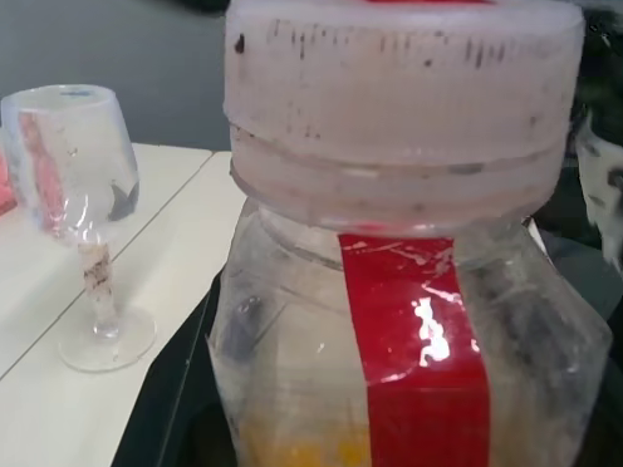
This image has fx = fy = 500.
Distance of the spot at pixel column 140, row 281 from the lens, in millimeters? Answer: 408 mm
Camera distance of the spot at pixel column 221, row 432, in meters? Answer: 0.062 m
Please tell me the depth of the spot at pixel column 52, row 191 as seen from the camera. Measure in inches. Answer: 10.3 in
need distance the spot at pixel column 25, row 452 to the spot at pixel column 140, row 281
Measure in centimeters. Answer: 15.6 cm
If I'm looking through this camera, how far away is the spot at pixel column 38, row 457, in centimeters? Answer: 27.4 cm
